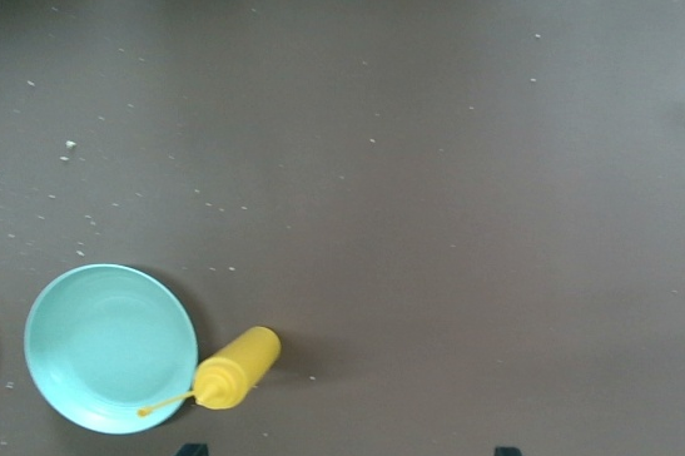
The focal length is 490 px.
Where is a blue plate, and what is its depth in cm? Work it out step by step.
Location: (108, 336)
Endpoints: (88, 428), (131, 270)
Size in pixels = √((131 − 88)² + (428 − 270)²) = 164 px
Actual size ≈ 19.4 cm
Depth = focal length × actual size ÷ size in pixels = 490 × 19.4 ÷ 164 = 58.0 cm
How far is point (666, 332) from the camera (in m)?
0.552
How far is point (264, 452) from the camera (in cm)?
58.3
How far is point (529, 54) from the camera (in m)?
0.519
